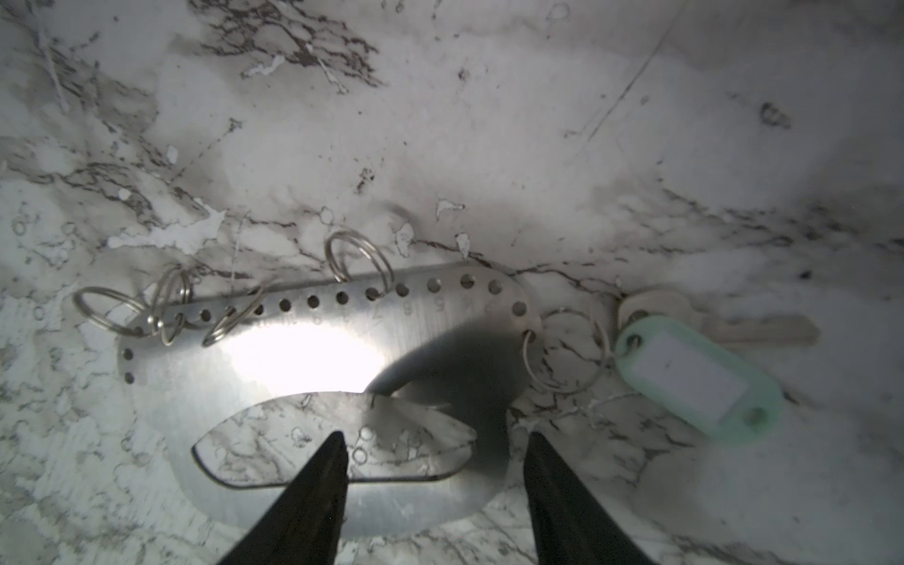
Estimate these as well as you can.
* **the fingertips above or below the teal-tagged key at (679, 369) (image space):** below
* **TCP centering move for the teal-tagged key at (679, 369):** right 2.9in; up 0.8in
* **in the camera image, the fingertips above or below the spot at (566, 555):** above
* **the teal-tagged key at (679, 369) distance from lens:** 3.7in
